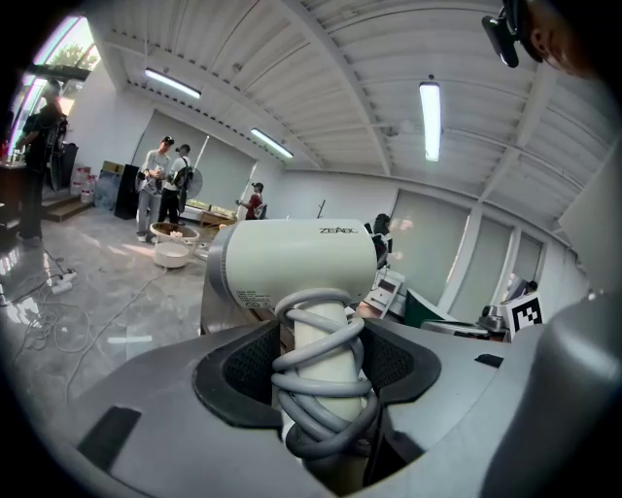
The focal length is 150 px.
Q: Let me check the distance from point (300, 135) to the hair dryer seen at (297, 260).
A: 3.93 m
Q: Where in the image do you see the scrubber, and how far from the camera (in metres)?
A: This photo doesn't show any scrubber.
